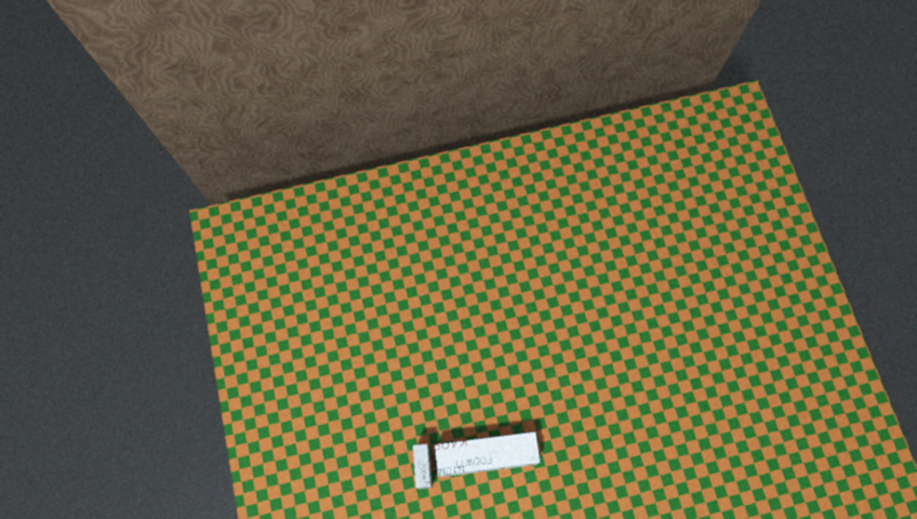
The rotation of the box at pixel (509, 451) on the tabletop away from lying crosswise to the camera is 7 deg.
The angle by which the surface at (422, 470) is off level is 1 deg.
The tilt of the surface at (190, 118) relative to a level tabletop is 90 deg.
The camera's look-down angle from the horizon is 72 deg.
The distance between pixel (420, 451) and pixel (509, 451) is 4 inches.
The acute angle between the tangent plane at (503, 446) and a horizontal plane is 0 deg.
